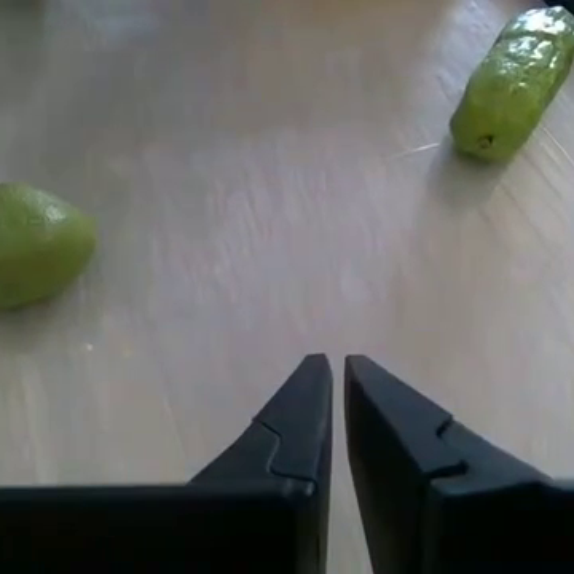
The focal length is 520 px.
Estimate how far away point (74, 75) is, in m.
0.273
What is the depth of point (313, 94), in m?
0.287
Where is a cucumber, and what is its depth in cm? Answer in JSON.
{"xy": [518, 77], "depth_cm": 25.1}
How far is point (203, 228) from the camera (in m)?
0.234
